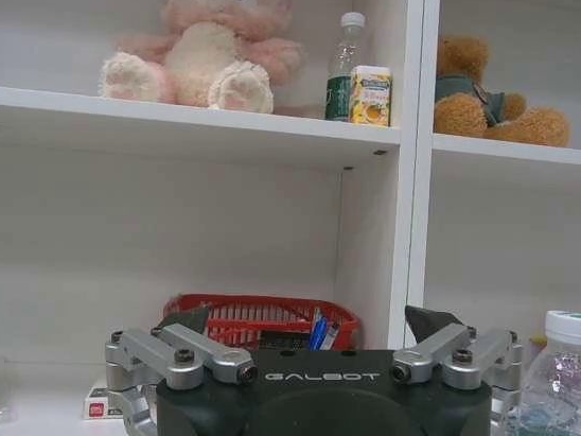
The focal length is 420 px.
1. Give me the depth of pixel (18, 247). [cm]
Maybe 61.6 centimeters.
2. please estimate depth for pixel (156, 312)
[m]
Looks like 0.644 meters.
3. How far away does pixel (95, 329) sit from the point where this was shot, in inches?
It's 24.8 inches away.
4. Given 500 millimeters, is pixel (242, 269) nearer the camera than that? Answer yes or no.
No
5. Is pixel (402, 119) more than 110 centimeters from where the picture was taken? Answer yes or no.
No
